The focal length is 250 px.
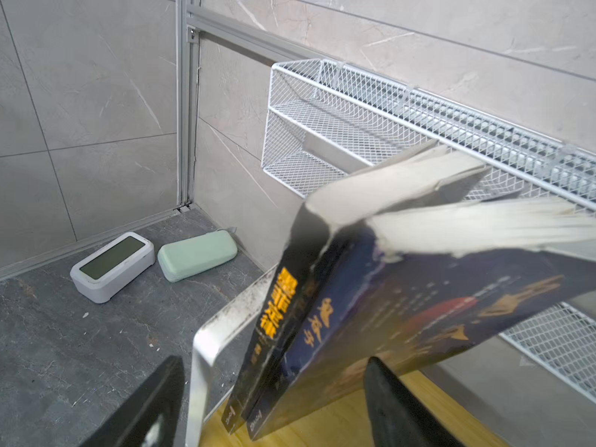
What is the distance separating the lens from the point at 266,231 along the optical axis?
58.8 cm

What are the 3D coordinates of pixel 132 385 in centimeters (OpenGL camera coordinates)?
(-25.4, -23.2, -36.0)

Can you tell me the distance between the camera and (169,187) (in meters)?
0.686

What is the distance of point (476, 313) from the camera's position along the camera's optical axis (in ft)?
0.411

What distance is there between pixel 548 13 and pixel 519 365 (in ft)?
1.254

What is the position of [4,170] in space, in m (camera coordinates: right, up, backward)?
(-0.525, 0.089, -0.397)

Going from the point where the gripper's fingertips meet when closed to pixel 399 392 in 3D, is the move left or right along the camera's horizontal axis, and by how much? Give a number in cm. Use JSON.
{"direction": "right", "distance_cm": 4.0}

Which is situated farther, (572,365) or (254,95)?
(254,95)

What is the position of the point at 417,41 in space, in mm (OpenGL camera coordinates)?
(140, 204, -317)

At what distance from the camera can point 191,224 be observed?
646mm

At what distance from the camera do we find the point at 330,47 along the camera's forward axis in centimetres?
37.6

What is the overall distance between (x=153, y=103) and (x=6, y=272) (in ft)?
1.414

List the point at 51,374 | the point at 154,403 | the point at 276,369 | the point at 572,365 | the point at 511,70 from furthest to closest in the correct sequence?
1. the point at 51,374
2. the point at 511,70
3. the point at 572,365
4. the point at 276,369
5. the point at 154,403

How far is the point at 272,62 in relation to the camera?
441 mm

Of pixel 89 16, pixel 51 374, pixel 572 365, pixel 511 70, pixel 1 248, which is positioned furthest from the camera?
pixel 1 248

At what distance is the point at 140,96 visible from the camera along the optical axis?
51.5cm

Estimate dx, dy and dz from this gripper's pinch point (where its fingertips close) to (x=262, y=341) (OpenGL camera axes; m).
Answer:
(-0.006, 0.001, -0.018)

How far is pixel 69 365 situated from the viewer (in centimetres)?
35.0

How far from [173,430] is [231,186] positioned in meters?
0.574

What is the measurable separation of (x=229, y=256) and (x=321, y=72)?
1.293 feet

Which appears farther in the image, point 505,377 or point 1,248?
point 1,248

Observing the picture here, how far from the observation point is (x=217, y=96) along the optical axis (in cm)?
54.8

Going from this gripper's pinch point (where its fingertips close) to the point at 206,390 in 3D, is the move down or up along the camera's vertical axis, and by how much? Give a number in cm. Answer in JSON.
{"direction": "down", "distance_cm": 2.1}

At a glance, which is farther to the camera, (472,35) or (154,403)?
(472,35)

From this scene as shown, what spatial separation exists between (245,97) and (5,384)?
57.7cm

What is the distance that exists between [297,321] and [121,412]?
0.059 metres

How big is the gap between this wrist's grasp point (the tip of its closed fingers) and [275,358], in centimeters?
2.2
